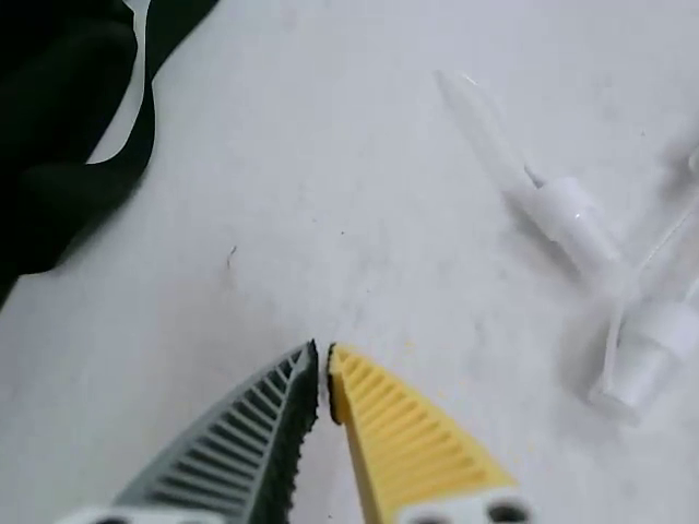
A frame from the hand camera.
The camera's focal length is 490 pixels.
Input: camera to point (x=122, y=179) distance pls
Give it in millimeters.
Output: That's 284 mm.
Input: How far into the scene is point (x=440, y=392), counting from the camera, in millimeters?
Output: I'd estimate 195 mm.
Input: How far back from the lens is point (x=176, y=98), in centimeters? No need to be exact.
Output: Roughly 32 cm.
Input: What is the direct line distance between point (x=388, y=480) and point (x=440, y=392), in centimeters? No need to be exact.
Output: That's roughly 11 cm.
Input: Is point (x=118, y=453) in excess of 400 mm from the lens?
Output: No
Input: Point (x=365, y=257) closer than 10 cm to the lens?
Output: No
